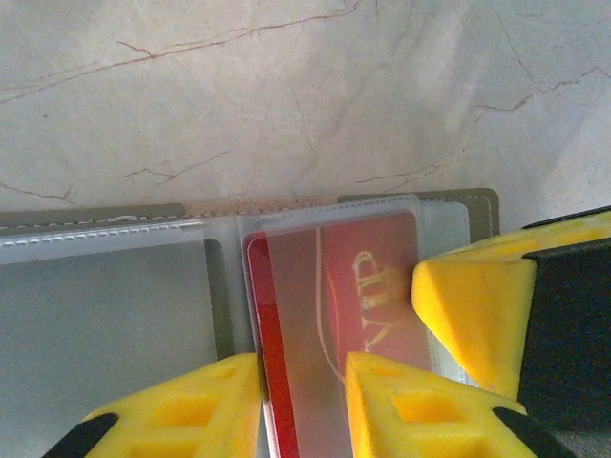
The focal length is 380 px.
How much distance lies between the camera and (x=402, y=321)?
0.360 feet

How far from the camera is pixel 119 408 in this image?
0.065 m

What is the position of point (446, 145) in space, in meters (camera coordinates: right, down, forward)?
(0.049, -0.028, 0.125)

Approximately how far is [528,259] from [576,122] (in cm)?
10.8

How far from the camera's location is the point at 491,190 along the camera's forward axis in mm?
133

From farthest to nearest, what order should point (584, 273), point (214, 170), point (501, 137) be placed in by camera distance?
point (501, 137) → point (214, 170) → point (584, 273)

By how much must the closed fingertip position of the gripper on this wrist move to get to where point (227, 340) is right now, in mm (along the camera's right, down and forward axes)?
(-19, -8, 0)

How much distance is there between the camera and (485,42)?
0.129 metres

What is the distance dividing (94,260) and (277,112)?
5.9 cm

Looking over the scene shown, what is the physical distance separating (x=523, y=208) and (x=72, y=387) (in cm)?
15.3

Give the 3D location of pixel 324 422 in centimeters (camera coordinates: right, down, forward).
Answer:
(0.6, 5.1, 10.0)

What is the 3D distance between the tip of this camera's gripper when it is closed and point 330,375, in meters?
0.011

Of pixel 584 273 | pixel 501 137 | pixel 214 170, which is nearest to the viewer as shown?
pixel 584 273

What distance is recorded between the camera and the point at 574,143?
148 millimetres

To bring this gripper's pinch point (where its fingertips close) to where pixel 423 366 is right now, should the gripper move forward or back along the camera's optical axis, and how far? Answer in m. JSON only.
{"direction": "forward", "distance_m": 0.021}

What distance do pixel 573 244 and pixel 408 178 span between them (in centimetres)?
5.4

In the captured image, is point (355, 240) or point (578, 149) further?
point (578, 149)

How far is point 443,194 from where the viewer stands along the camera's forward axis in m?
0.125

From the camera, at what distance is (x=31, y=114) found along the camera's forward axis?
8.2cm

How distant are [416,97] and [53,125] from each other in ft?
0.332

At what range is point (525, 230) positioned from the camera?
110mm

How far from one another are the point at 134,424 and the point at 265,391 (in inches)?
1.60

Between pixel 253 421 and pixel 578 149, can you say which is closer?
pixel 253 421

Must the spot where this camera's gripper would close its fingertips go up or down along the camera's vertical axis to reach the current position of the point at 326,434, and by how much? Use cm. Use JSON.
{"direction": "down", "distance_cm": 2.0}

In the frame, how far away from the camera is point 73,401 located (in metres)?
0.082

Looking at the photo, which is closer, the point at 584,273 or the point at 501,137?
the point at 584,273

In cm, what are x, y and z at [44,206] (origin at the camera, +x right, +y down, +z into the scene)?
(-5.8, -0.5, 8.4)
